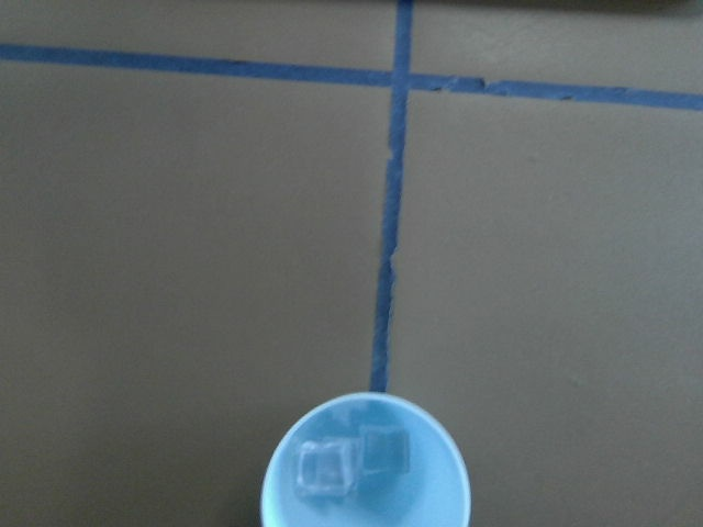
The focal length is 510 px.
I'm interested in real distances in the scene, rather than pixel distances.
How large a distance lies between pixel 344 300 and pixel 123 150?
150mm

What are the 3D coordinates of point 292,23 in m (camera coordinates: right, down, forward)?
(-0.035, -0.139, 0.296)

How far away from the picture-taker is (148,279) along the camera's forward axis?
27.7 centimetres

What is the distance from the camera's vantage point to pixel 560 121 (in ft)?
0.959

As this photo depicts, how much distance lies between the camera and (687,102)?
0.969 feet

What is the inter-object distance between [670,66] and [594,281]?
13.8 cm

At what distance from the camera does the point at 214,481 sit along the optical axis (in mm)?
265

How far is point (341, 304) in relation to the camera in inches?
10.93

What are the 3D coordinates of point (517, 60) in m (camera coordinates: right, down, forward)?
(0.096, -0.117, 0.296)

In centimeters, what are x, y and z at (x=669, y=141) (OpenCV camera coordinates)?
(18.3, -7.0, 29.2)

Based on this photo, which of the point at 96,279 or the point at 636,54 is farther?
the point at 636,54

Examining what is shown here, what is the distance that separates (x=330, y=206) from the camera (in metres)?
0.284

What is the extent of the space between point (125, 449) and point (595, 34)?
353 millimetres

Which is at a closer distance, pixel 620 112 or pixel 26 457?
pixel 26 457

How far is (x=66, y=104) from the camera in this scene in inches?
11.32

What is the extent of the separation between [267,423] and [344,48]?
215 mm

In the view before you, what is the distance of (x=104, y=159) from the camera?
0.933 feet

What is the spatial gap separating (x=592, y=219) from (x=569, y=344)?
0.235 ft

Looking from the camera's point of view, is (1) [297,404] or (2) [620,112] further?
(2) [620,112]

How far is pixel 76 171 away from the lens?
283 millimetres

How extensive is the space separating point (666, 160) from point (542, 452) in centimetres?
18.0
